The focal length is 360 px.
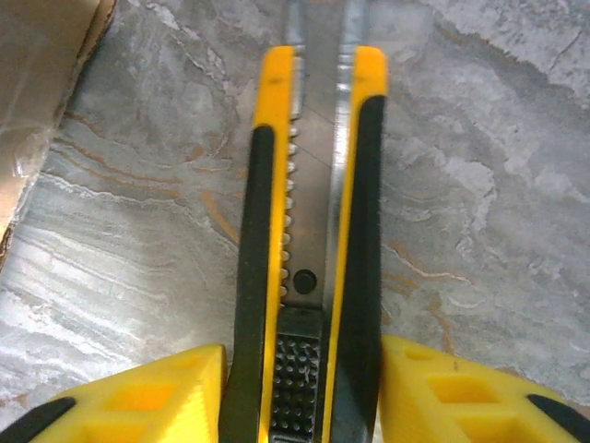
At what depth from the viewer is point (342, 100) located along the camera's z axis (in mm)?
84

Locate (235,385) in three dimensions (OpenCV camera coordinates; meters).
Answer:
(-0.014, 0.037, 0.082)

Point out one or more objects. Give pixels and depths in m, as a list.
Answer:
- yellow-and-black knife (309,185): 0.085 m

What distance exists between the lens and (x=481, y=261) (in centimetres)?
9.1

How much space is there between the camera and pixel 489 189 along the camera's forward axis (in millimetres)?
89

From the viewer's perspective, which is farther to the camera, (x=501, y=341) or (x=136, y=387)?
(x=501, y=341)

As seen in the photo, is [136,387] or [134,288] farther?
[134,288]

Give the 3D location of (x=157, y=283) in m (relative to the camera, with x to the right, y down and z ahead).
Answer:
(-0.040, 0.018, 0.102)

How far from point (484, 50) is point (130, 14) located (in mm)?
93

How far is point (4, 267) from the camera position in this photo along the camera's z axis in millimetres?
108

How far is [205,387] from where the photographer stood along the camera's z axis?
7.2 centimetres

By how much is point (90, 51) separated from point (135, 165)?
3.3 cm

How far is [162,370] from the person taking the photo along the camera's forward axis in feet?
0.239

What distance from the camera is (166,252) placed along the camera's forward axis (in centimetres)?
10.1

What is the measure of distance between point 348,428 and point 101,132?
9.9 centimetres

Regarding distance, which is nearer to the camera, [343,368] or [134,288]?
[343,368]

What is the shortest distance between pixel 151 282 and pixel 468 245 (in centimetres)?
8.6

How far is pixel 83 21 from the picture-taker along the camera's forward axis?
0.092m
